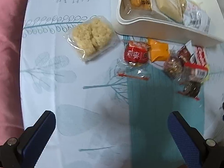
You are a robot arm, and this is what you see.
* **less depth (the table @ (65, 90) vs the orange packet @ (159, 50)):** the table
* **the white bin @ (156, 26) depth value:** 23 cm
* **3D dist the red packet @ (136, 55) to the white bin @ (156, 26):** 6 cm
* **object width the red packet @ (136, 55):** 5 cm
